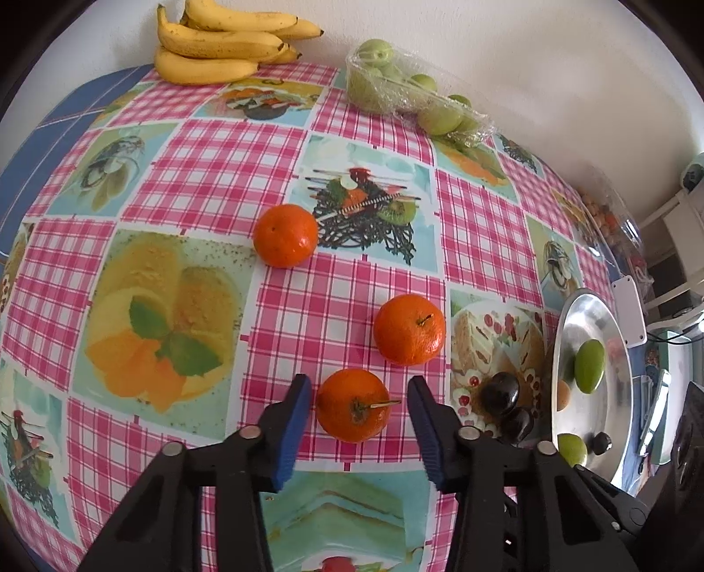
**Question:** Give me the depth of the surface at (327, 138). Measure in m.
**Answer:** about 0.205 m

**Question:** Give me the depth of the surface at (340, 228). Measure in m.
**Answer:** about 0.180 m

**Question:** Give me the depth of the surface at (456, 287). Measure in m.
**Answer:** about 0.192 m

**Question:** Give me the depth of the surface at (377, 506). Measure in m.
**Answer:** about 0.128 m

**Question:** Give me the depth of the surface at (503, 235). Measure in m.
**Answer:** about 0.232 m

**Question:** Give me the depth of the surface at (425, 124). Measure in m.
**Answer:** about 0.235 m

